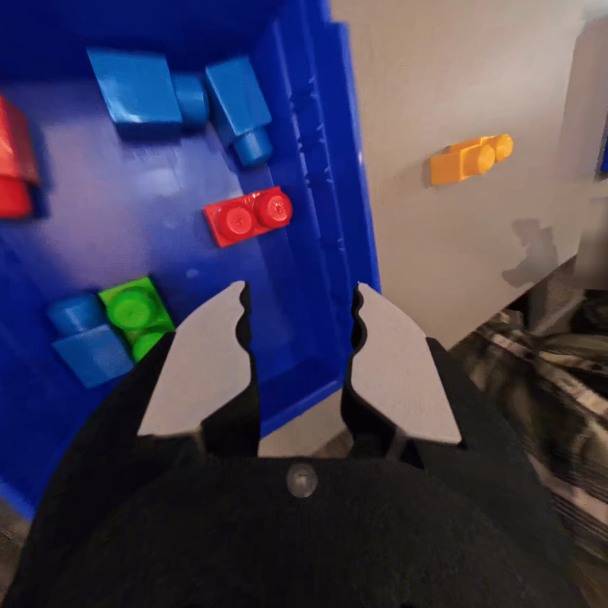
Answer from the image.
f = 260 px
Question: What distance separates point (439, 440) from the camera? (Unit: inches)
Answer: ~2.4 inches

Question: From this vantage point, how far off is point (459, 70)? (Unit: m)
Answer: ~0.292 meters

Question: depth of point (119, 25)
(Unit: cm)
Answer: ~12.6 centimeters

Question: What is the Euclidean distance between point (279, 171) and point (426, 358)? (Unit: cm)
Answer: ~18.7 centimeters

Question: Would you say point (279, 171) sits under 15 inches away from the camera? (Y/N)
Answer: Y

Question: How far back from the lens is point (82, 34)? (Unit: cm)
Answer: ~12.5 centimeters

